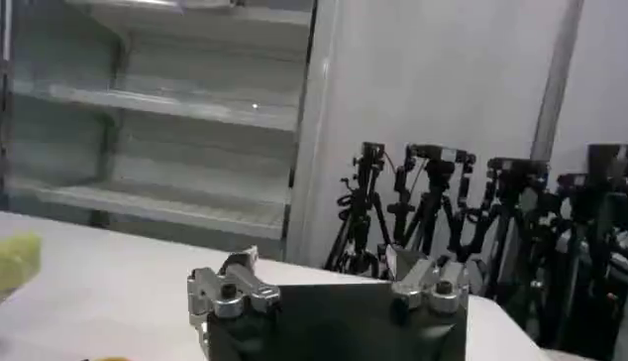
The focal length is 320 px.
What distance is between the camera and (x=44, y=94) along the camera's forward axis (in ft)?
3.715

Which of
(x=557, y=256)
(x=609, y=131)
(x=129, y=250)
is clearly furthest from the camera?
(x=609, y=131)

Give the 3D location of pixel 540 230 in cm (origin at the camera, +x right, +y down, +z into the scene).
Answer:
(83.4, 18.4, 116.9)

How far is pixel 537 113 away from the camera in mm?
1525

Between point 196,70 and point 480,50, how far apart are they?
1286 mm

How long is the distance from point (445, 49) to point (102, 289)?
1.580m

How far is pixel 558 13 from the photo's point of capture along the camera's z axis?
1.457m

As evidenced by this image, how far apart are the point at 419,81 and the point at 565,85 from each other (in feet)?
2.242

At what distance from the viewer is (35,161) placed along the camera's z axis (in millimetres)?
1163

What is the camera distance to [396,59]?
150.8cm

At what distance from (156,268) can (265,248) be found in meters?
0.900

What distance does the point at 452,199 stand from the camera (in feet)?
4.381

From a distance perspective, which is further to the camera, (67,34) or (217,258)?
(67,34)

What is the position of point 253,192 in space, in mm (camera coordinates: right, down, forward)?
(-270, 55, 1441)

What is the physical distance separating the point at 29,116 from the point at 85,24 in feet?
1.371

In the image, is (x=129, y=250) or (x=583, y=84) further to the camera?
(x=583, y=84)

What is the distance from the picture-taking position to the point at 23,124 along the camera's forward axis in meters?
1.094

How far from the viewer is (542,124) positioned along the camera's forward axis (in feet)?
5.026

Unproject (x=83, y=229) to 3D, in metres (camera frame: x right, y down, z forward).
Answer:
(-0.460, 0.098, 0.640)

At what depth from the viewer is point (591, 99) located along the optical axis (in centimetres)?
149.4

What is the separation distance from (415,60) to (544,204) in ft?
2.688

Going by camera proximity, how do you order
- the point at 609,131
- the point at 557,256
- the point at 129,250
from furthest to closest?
1. the point at 609,131
2. the point at 557,256
3. the point at 129,250

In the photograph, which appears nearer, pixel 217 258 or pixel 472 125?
pixel 217 258
